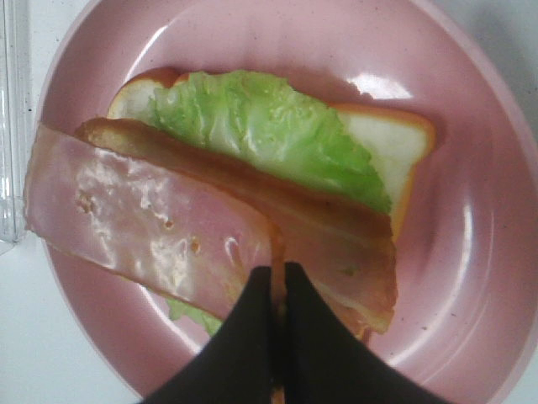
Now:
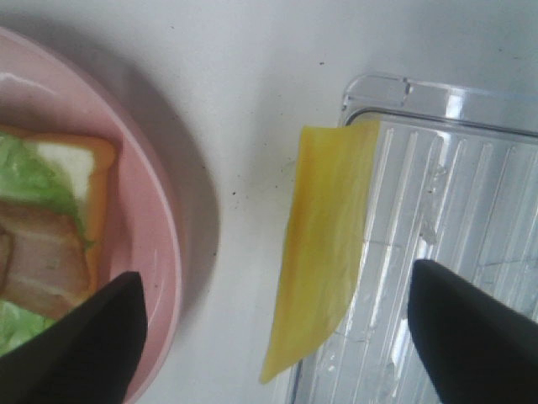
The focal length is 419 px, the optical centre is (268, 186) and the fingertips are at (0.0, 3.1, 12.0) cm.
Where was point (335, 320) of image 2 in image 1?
out of view
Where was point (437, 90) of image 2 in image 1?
out of view
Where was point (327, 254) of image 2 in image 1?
out of view
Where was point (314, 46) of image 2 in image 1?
out of view
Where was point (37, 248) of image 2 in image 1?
[335, 247]
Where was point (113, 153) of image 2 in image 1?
[434, 139]
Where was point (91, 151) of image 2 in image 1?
[422, 131]
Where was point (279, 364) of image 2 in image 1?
out of view
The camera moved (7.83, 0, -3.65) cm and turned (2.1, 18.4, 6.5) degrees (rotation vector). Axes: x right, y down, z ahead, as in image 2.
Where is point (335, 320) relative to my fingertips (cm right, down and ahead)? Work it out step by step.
Same point in image 1: out of view, so can't triangulate
Estimated depth ~ 17.5 cm
Right of the camera = (x - centre x) * depth / focal length = (335 - 268) * 17.5 / 419 = 2.8 cm
Down from the camera = (y - centre y) * depth / focal length = (320 - 186) * 17.5 / 419 = 5.6 cm
Offset = (right, down, depth) - fingertips = (2.8, 5.6, 17.5) - (0.0, 3.1, 12.0) = (2.8, 2.5, 5.5) cm
Between the fingers? no
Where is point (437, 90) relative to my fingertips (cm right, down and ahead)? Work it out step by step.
Same point in image 1: out of view, so can't triangulate
Estimated depth ~ 18.9 cm
Right of the camera = (x - centre x) * depth / focal length = (437 - 268) * 18.9 / 419 = 7.6 cm
Down from the camera = (y - centre y) * depth / focal length = (90 - 186) * 18.9 / 419 = -4.3 cm
Offset = (right, down, depth) - fingertips = (7.6, -4.3, 18.9) - (0.0, 3.1, 12.0) = (7.6, -7.4, 6.9) cm
Between the fingers? no
